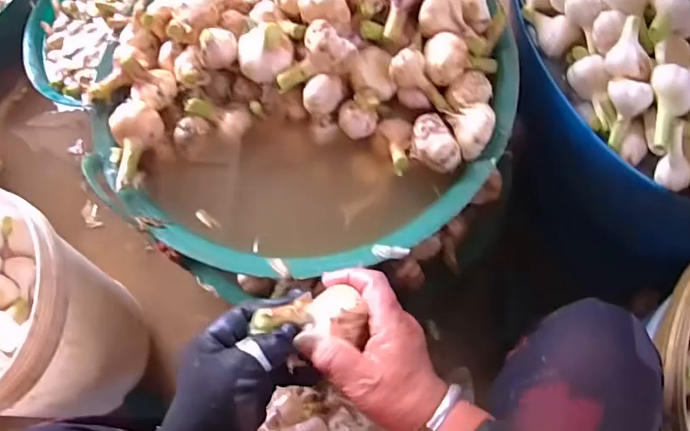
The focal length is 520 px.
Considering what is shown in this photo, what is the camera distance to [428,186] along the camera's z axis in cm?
54.5

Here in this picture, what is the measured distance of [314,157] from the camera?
0.576 m

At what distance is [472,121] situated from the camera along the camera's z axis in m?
0.518

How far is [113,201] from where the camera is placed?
520 millimetres

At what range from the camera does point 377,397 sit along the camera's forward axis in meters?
0.330

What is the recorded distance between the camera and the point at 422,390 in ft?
1.104

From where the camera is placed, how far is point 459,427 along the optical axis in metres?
0.323
